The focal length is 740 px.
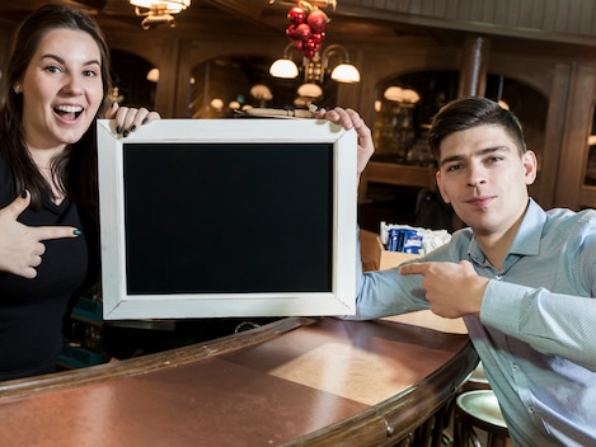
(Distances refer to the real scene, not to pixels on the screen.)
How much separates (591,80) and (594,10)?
1411 millimetres

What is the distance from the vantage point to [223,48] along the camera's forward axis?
969 centimetres

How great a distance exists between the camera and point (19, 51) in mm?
1689

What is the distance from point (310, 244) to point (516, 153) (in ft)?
1.86

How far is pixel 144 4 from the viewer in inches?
203

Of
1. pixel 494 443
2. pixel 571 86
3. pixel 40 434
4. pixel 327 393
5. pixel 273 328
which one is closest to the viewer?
pixel 40 434

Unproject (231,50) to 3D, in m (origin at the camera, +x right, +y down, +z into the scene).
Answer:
(-0.86, -2.27, 9.65)

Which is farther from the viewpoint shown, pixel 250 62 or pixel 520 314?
pixel 250 62

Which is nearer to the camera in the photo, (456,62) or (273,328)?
(273,328)

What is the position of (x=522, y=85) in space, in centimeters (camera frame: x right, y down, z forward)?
(286, -175, 945)

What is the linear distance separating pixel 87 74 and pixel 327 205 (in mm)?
642

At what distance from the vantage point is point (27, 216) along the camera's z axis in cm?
163

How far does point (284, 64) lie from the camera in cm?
774

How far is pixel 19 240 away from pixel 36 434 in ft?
1.56

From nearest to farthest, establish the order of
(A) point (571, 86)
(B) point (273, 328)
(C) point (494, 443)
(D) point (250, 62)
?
1. (B) point (273, 328)
2. (C) point (494, 443)
3. (A) point (571, 86)
4. (D) point (250, 62)

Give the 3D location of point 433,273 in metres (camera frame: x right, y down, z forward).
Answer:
(0.28, 0.10, 1.54)

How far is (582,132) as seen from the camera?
8616 millimetres

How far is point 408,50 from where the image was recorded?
9.09 metres

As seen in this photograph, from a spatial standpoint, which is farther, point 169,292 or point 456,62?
point 456,62

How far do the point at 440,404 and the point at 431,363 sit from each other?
121 millimetres

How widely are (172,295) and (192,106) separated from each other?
8964mm

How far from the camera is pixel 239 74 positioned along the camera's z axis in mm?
10674

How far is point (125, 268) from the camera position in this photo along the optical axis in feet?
4.86
